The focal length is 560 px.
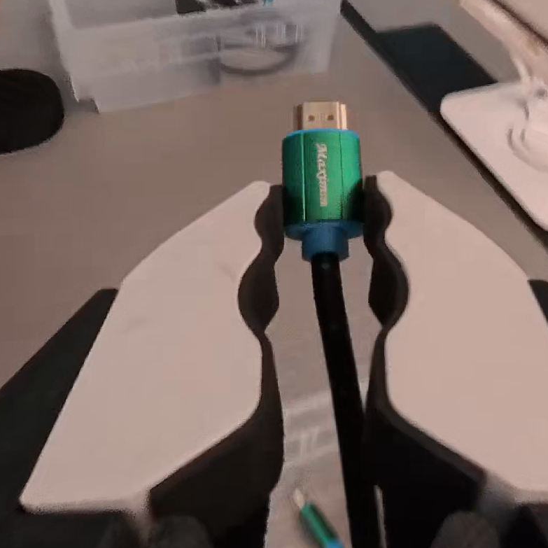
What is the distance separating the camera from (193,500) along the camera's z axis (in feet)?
0.23

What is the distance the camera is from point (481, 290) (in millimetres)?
91

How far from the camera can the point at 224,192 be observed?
0.54 metres

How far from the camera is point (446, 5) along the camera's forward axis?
2.538 ft

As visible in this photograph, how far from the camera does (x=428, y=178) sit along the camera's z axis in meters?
0.55

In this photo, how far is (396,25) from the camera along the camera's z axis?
73.1cm

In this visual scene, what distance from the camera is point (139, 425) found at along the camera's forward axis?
7.6 cm
